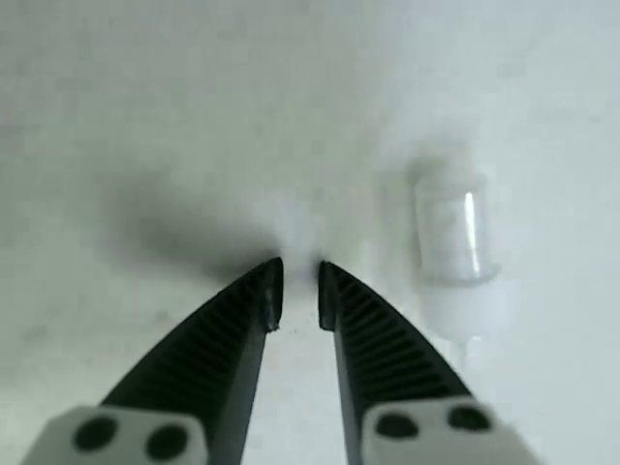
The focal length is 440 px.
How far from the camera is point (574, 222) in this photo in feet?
0.54

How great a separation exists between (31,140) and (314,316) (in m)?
0.10

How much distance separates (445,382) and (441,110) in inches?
3.42

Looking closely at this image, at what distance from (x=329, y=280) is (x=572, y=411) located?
0.488ft

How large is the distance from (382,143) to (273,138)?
0.115 ft

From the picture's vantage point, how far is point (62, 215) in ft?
0.42

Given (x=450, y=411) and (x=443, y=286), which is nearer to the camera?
(x=450, y=411)

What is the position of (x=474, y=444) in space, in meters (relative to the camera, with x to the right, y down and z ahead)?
(0.027, 0.036, 0.074)

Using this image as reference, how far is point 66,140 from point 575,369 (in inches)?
8.37

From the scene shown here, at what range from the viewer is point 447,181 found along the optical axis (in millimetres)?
147

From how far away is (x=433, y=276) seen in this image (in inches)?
6.16

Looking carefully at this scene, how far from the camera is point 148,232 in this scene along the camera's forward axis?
5.36 inches

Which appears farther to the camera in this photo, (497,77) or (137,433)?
(497,77)

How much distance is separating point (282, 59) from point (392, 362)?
88mm

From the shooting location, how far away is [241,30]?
4.76 inches

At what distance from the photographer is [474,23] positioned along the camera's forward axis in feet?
0.44

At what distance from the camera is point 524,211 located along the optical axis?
0.522ft

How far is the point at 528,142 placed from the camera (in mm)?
150

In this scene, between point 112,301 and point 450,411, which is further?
point 112,301

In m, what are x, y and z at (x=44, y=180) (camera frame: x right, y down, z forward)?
(-0.078, -0.015, 0.125)

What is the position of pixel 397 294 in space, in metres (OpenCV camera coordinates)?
(0.030, 0.023, 0.161)
